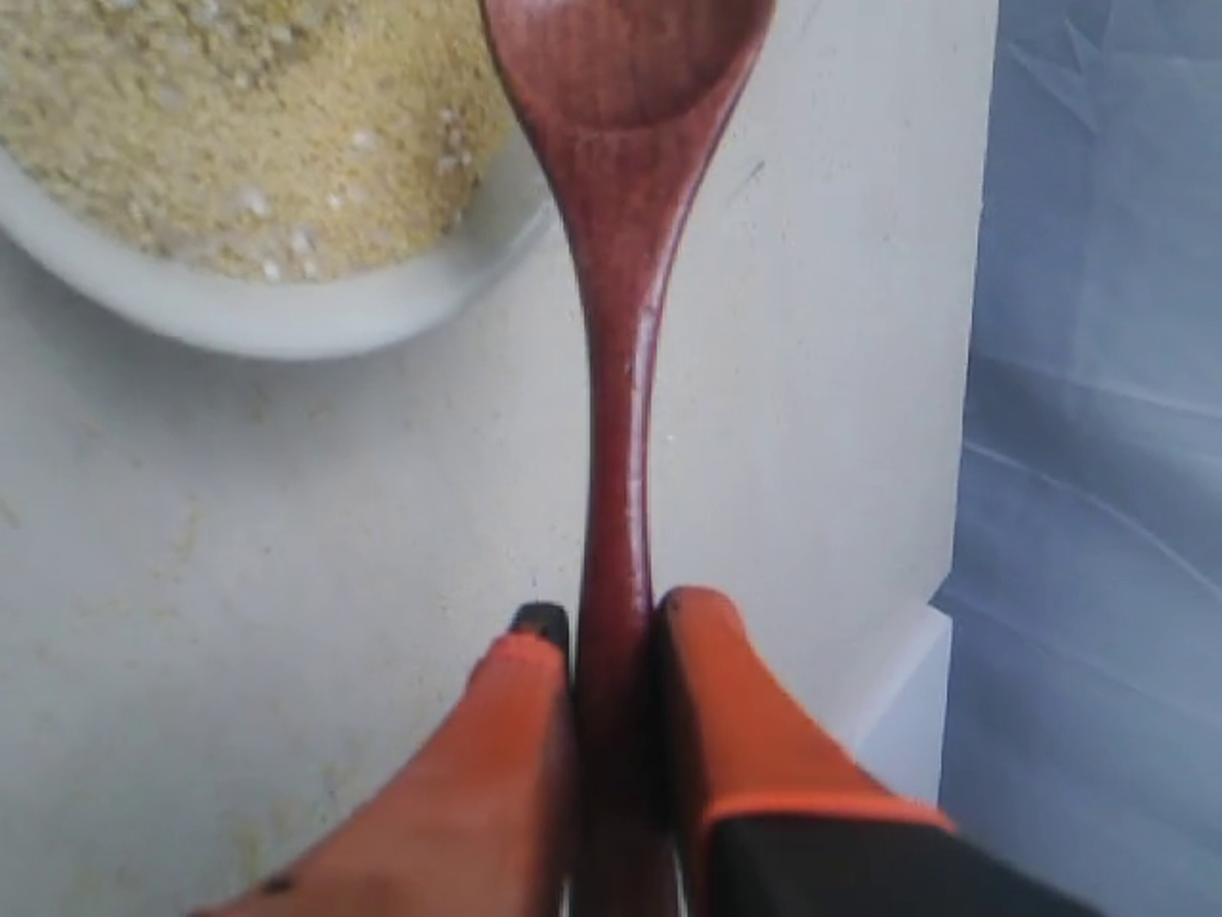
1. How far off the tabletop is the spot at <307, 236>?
It's 4.7cm up.
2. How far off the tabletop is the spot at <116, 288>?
It's 5.7cm up.
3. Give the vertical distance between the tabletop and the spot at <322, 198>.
Its height is 4.5cm.
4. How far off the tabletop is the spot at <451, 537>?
Its height is 0.0cm.
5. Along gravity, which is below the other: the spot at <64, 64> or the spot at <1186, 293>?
It's the spot at <64, 64>.
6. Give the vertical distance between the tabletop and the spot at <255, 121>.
Its height is 4.1cm.
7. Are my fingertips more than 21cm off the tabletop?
No
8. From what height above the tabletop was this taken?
The camera is at 18.9cm.
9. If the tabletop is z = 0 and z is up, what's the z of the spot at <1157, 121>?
It's 4.6cm up.
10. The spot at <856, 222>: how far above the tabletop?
Its height is 0.0cm.
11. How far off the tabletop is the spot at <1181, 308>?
It's 8.2cm up.
